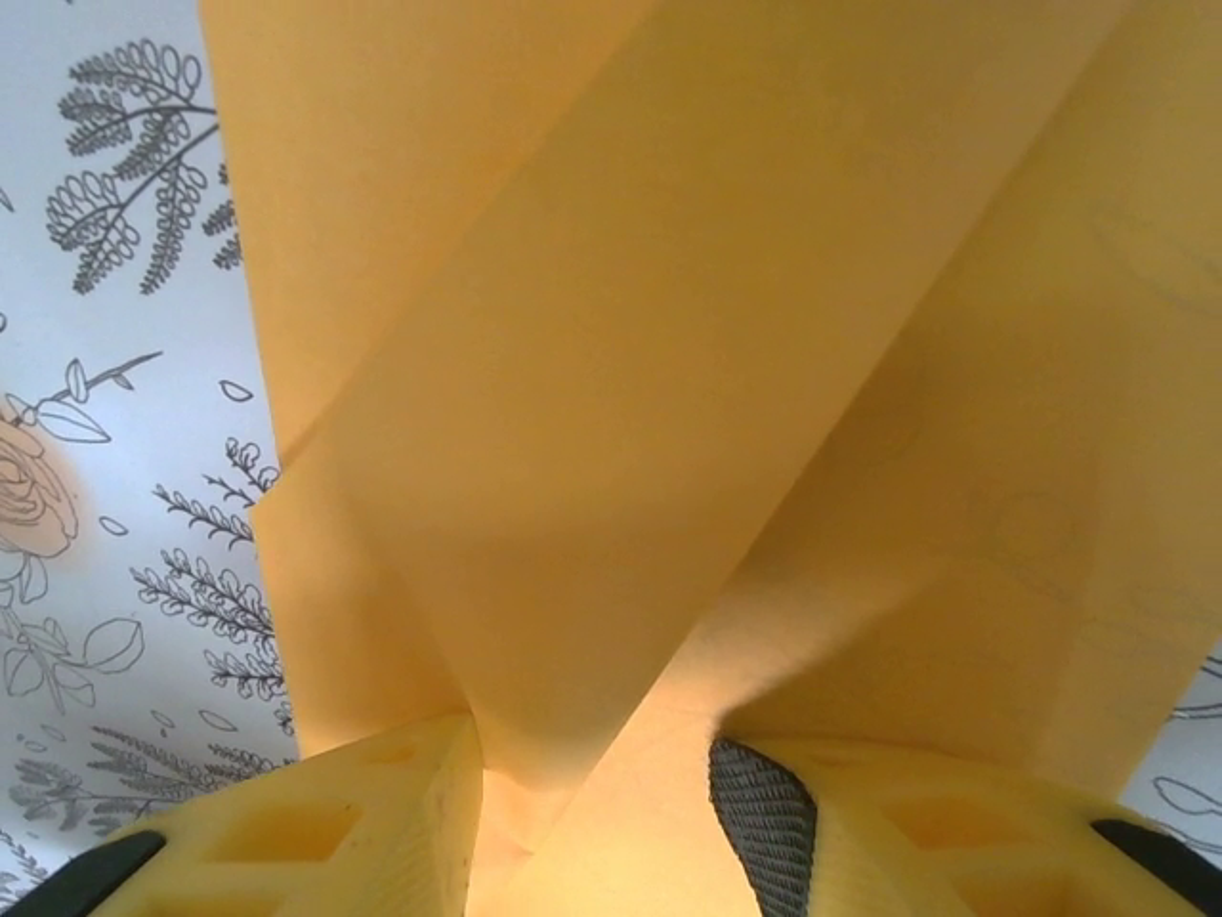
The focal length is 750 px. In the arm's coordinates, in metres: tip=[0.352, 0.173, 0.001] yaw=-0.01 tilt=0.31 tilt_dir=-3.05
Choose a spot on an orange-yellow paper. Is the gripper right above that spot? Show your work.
Orange-yellow paper: pixel (566, 415)
Going straight down, the gripper lands at: (626, 742)
Offset right in the image ≈ -0.004 m
Offset up in the image ≈ 0.046 m
Image right, in the arm's axes = (cos(yaw), sin(yaw)) = (cos(-0.01), sin(-0.01)) = (1.000, -0.010)
Image up, in the arm's axes = (-sin(yaw), cos(yaw)) = (0.010, 1.000)
Move = offset right · image right + offset up · image up = -0.004 · (1.000, -0.010) + 0.046 · (0.010, 1.000) = (-0.004, 0.046) m
Target = tip + move = (0.352, 0.173) + (-0.004, 0.046) = (0.348, 0.219) m
Distance to move = √((-0.004)² + 0.046²) = 0.046 m
Lined up (within 0.02 m)? 0.046 ≥ 0.02, so no
